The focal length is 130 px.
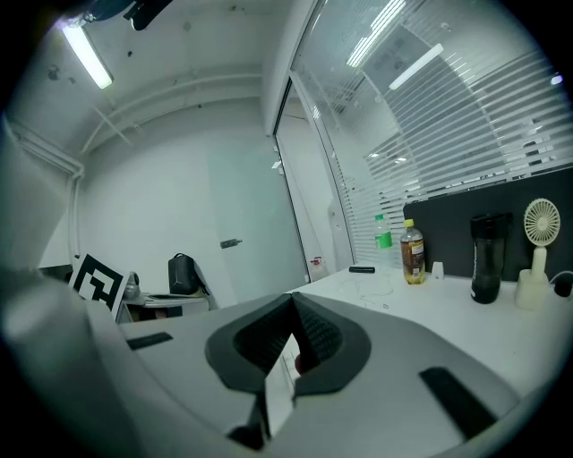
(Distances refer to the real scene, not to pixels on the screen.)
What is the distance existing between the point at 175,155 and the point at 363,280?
2.352 m

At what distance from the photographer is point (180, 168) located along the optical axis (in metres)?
1.390

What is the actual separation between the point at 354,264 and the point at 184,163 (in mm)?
2141

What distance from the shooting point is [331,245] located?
2.045 metres

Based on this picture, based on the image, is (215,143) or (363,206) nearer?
(363,206)

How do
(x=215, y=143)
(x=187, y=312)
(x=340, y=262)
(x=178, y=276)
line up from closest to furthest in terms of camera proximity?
(x=187, y=312) < (x=178, y=276) < (x=215, y=143) < (x=340, y=262)

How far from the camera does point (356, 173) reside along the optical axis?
2.051 ft

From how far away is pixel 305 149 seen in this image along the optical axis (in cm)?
205.1

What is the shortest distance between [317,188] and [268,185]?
85.0cm

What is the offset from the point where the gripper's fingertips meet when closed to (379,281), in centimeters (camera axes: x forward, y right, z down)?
(32.1, 33.8, 14.3)

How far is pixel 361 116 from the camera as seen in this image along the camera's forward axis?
492 millimetres

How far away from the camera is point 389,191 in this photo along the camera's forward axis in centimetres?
48.1

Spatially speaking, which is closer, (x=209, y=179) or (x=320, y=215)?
(x=209, y=179)

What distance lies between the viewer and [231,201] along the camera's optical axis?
1.416 meters

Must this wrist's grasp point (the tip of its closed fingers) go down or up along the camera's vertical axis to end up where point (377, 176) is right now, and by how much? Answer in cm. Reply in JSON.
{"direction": "up", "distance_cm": 28.2}

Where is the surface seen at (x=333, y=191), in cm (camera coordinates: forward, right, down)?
(77.3, 26.4, -21.7)

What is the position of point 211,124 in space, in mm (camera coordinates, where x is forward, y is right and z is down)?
(1489, -1096, -1468)

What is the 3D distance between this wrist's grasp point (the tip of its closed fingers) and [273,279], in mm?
1486

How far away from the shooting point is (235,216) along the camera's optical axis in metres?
1.412

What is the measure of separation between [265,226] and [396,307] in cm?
137.5

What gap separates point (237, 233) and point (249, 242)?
6.24 inches

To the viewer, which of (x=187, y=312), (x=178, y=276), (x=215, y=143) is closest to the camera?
(x=187, y=312)

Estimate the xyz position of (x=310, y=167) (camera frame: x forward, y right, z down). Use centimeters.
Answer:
(204.4, 33.5, -96.7)

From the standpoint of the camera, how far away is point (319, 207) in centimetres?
202.9

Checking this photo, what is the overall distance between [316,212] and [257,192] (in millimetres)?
937

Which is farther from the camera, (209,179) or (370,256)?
(209,179)

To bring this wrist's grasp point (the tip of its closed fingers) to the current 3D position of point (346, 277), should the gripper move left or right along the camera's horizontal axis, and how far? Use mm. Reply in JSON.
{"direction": "right", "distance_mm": 258}
